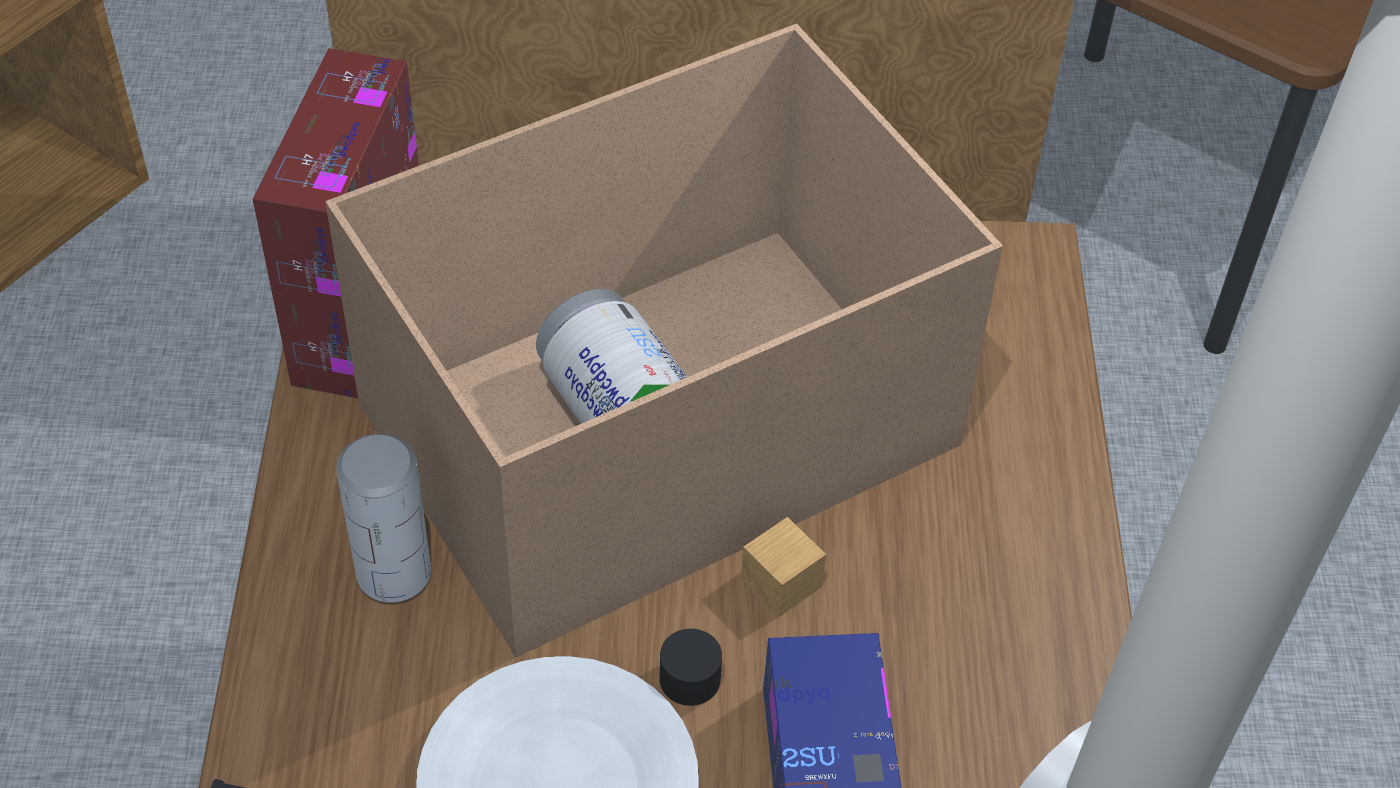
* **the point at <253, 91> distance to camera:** 9 ft.
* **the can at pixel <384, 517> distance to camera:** 4 ft.
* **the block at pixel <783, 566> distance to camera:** 5 ft.
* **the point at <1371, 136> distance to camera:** 2 ft.
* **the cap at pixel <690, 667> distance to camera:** 4 ft.
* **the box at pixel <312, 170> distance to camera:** 5 ft.
